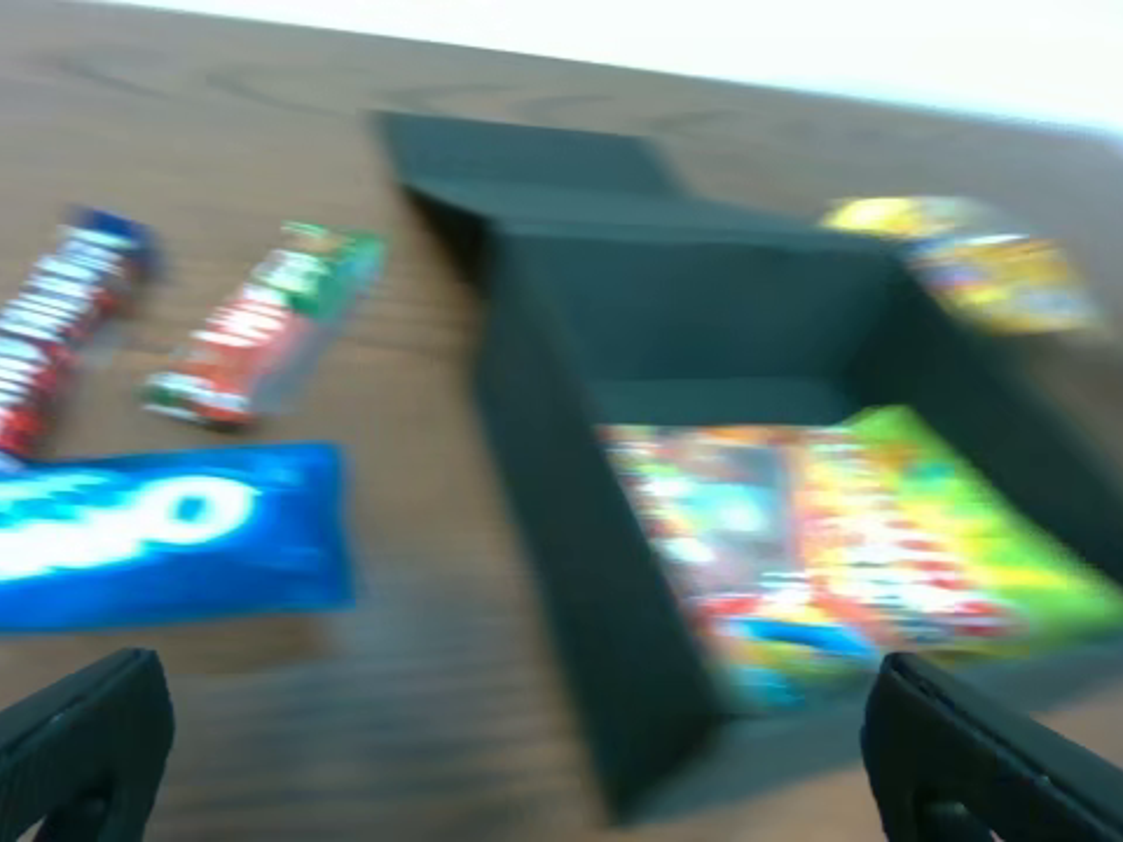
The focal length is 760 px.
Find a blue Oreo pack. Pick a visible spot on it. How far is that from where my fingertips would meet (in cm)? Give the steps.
Where the fingertips would meet: pixel (503, 690), depth ≈ 9.5 cm
Blue Oreo pack: pixel (143, 539), depth ≈ 20.4 cm
Ahead = object depth − fingertip depth = 20.4 − 9.5 = 10.9 cm
Right of the fingertips ≈ -9.8 cm
Down from the fingertips ≈ -0.2 cm
Total distance = √(ahead² + right² + down²) = √(10.9² + (-9.8)² + (-0.2)²) = 14.7 cm
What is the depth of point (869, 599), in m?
0.268
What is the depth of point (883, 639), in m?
0.251
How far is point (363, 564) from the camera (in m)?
0.256
